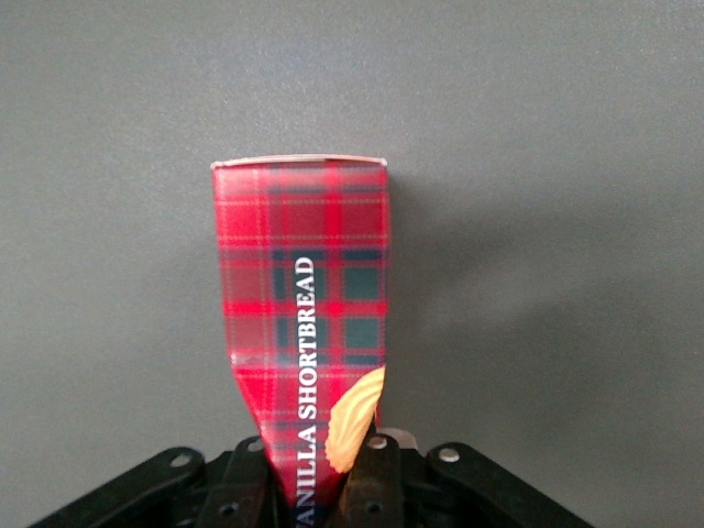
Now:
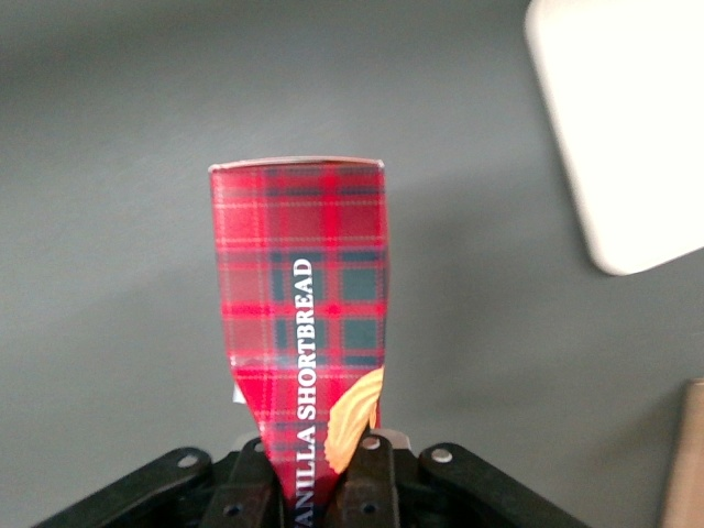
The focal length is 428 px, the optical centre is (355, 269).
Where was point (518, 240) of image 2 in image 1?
out of view
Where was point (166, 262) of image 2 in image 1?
[186, 135]
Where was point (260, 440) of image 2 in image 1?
on the gripper
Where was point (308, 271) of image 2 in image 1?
moved
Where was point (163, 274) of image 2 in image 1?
[179, 160]
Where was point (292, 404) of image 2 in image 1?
moved
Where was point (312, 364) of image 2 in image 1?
moved
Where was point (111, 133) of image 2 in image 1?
out of view
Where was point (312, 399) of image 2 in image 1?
moved
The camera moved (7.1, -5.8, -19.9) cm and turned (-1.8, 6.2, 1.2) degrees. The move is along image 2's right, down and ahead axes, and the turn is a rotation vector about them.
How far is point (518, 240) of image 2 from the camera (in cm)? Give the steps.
Same point in image 1: out of view, so can't triangulate
Depth ≈ 39.1 cm
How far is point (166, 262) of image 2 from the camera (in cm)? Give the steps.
Same point in image 1: (186, 135)
Lens distortion: small
With the camera's turn undone = (186, 135) rotated by (1.8, -6.2, -1.2) degrees = (124, 117)
Disparity in y = 117 - 262 = -145 px
Pixels from centre = 117 - 269 = -152 px
Depth = (focal length × move down - pixels from centre × move ahead) / disparity = (428 × (-5.8) - (-152) × (-19.9)) / (-145) = (-2482.4 - 3024.8) / (-145) = -5507.2 / (-145) = 38.0 cm
